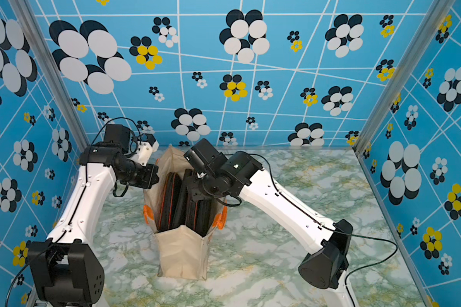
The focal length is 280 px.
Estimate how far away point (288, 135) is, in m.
1.232
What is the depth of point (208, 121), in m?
1.174
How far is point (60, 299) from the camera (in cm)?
47.6
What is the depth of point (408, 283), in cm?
86.6
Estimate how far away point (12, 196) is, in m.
0.811
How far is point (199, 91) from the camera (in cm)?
106.2
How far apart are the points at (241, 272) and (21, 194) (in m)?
0.711
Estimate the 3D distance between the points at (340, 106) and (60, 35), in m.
1.015
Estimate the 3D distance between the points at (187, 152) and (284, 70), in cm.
57.2
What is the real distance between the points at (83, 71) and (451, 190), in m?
1.196
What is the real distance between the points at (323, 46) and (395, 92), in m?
0.326
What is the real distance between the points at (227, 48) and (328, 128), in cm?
55.7
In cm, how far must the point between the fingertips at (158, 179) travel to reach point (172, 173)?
9.0
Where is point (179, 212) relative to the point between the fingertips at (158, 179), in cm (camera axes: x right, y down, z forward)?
6.2, 9.6, -1.4
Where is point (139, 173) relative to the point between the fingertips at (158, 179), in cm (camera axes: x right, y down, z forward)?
-3.0, -1.9, -11.7
